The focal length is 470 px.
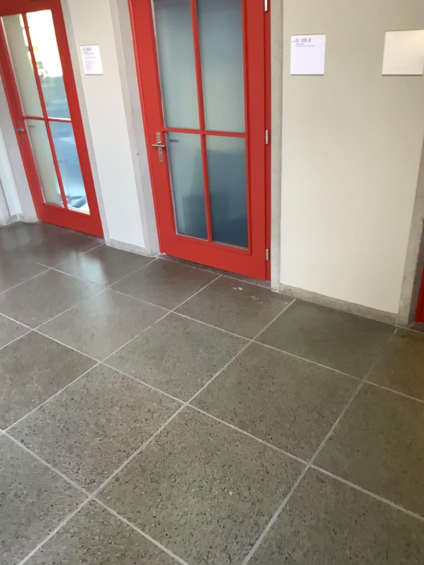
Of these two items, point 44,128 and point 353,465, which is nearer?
point 353,465

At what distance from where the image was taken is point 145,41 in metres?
3.36

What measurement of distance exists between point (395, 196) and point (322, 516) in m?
1.78

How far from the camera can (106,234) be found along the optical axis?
4523mm

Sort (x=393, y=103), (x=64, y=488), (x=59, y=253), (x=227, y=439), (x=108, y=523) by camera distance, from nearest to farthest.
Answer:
(x=108, y=523) → (x=64, y=488) → (x=227, y=439) → (x=393, y=103) → (x=59, y=253)

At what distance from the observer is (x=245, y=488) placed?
2.08 meters

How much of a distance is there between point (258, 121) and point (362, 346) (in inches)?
63.1

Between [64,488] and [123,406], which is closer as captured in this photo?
[64,488]

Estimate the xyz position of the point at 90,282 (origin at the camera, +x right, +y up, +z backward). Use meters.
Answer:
(-1.00, -0.01, -3.87)

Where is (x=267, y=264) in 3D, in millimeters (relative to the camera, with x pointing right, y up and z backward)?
(413, 122, -3584)

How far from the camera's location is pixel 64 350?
3049 millimetres

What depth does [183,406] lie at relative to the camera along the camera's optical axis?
2.55 metres

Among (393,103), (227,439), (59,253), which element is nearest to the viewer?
(227,439)

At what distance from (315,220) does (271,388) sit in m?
1.17

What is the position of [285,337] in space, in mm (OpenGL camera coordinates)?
(464, -366, -3037)

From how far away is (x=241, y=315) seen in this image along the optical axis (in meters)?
3.30

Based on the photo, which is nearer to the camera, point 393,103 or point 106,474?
point 106,474

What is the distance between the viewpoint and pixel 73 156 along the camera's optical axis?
14.5ft

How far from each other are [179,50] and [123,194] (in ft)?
4.79

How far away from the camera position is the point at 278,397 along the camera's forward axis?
2566 millimetres

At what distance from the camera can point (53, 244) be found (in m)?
4.61

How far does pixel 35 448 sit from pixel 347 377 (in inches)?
66.7

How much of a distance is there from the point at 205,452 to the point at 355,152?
6.17 feet
